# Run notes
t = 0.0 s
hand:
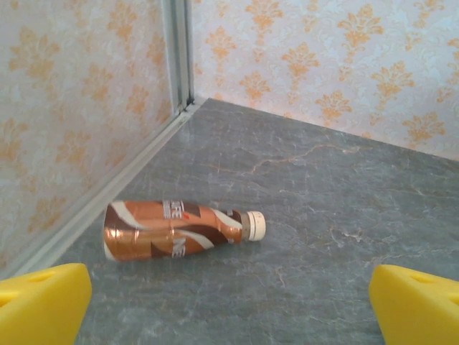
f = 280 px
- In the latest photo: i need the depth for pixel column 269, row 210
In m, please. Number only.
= 0.356
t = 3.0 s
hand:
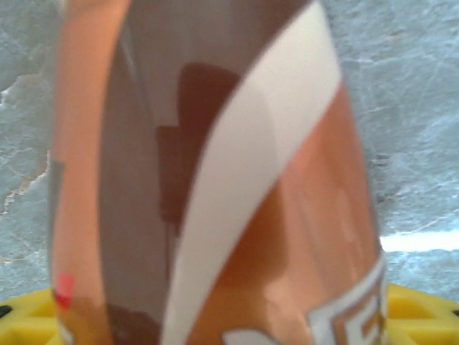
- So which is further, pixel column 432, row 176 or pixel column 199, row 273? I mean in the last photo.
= pixel column 432, row 176
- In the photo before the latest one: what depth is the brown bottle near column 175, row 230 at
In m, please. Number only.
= 0.269
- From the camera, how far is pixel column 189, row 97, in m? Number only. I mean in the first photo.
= 0.569
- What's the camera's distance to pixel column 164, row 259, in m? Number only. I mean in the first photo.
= 0.302
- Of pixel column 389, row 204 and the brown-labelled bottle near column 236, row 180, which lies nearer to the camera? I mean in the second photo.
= brown-labelled bottle near column 236, row 180
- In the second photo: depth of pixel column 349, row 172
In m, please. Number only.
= 0.073
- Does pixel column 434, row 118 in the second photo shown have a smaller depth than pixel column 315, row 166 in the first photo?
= yep
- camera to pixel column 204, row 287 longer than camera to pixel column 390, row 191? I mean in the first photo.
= nope
